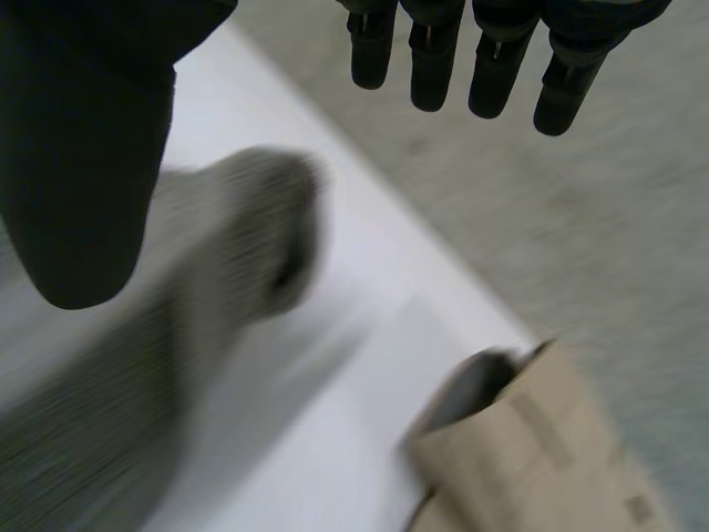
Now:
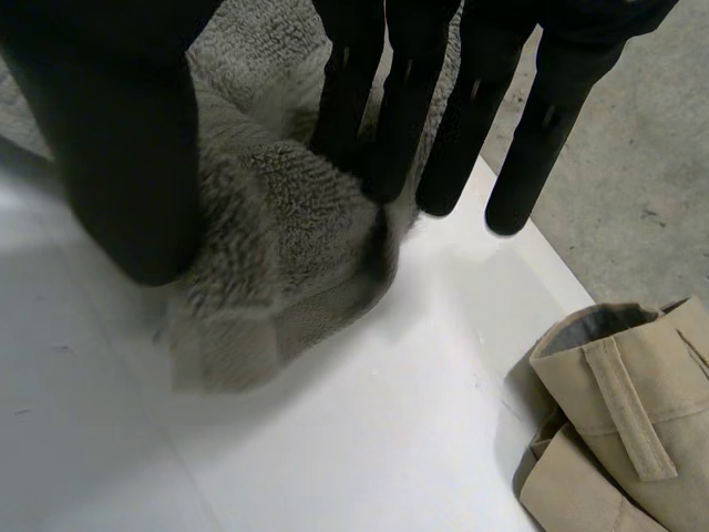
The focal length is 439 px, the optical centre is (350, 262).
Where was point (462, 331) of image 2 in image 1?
[354, 415]
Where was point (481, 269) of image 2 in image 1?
[380, 336]
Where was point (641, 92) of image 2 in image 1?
[522, 128]
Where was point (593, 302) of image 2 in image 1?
[506, 314]
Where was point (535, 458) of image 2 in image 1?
[417, 518]
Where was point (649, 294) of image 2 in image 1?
[552, 302]
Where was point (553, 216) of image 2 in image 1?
[463, 241]
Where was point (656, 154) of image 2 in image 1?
[541, 181]
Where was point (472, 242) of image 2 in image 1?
[373, 308]
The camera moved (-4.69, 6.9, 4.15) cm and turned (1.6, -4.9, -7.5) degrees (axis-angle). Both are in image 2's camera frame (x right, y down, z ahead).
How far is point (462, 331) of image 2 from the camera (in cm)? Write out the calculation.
Match in image 1: (354, 415)
Lens distortion: small
Without the rotation = (354, 415) rotated by (-1.6, 4.9, 7.5) degrees = (371, 431)
Parallax in y = 431 − 331 = 100 px
Pixels from centre = 431 − 262 = 169 px
Depth = (focal length × move down − pixels from centre × move ahead) ÷ parallax = (439 × 6.9 − 169 × 4.15) ÷ 100 = (3029.1 − 701.35) ÷ 100 = 2327.75 ÷ 100 = 23.3 cm
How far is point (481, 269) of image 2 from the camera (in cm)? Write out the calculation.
Match in image 1: (380, 336)
Lens distortion: small
Without the rotation = (380, 336) rotated by (-1.6, 4.9, 7.5) degrees = (407, 355)
Parallax in y = 355 − 269 = 86 px
Pixels from centre = 355 − 262 = 93 px
Depth = (focal length × move down − pixels from centre × move ahead) ÷ parallax = (439 × 6.9 − 93 × 4.15) ÷ 86 = (3029.1 − 385.95) ÷ 86 = 2643.15 ÷ 86 = 30.7 cm
